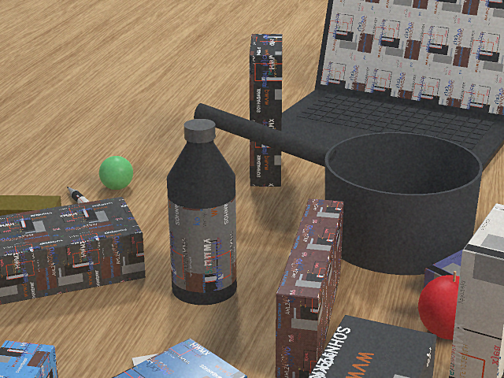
| Euclidean distance pixel x=21, y=152 to the pot located at x=391, y=167 | 52cm |
| the ball located at x=116, y=172 z-depth | 115cm |
| the pot located at x=391, y=167 depth from viewpoint | 111cm |
